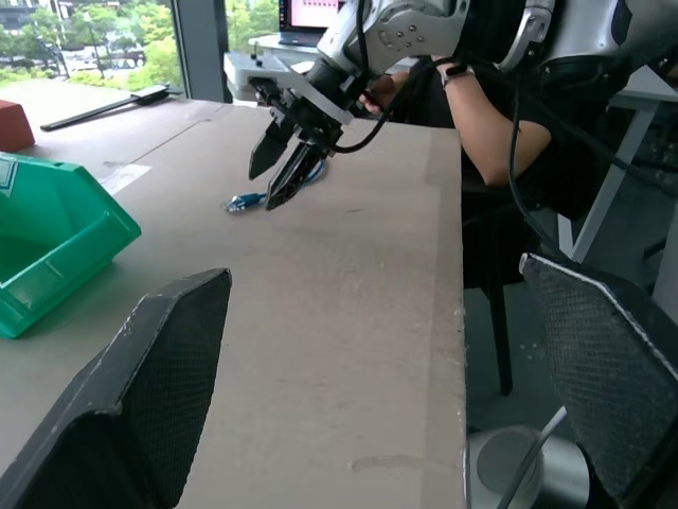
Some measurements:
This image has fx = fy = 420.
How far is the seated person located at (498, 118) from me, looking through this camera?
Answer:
67.5 cm.
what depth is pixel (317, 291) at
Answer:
32.6 cm.
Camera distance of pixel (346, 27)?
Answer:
33.5 cm.
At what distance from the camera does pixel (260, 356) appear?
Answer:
27.0 cm.
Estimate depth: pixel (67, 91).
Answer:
73.6 cm.
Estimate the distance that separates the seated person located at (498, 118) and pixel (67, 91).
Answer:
75.0 cm.
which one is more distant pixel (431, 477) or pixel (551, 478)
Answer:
Pixel (551, 478).
